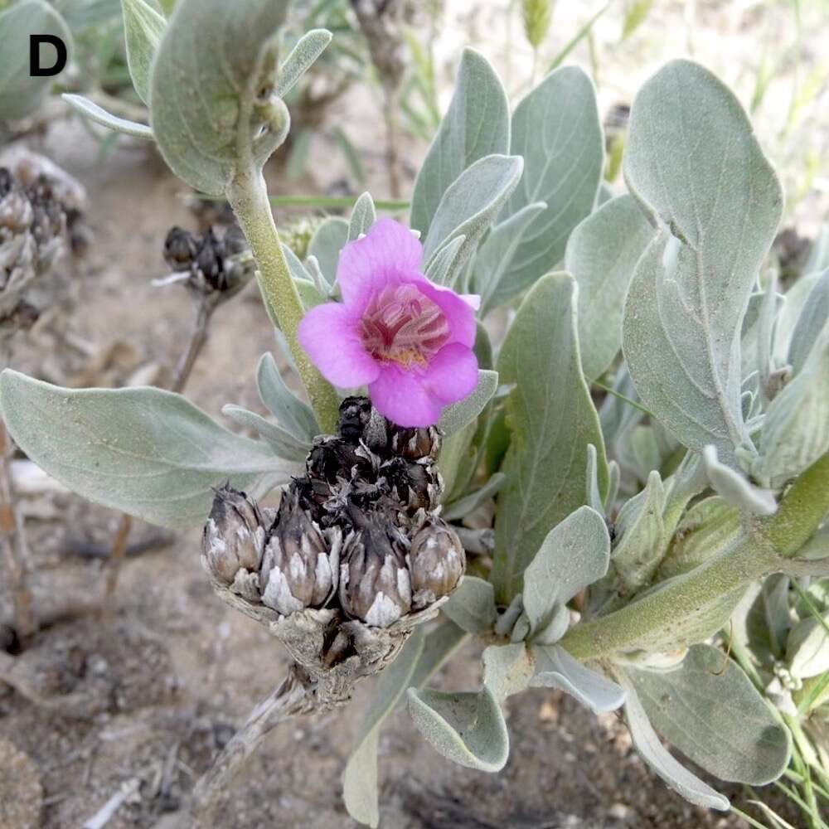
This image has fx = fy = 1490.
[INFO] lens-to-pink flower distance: 7.1 inches
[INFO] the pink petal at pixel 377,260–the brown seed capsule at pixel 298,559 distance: 1.4 inches
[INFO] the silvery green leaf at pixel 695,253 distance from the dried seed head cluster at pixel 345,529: 2.2 inches
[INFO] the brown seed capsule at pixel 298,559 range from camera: 6.7 inches
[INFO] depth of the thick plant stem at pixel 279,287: 7.3 inches
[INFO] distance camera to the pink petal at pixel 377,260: 6.9 inches
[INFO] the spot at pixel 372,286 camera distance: 7.0 inches
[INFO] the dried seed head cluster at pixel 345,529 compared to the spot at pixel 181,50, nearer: the spot at pixel 181,50
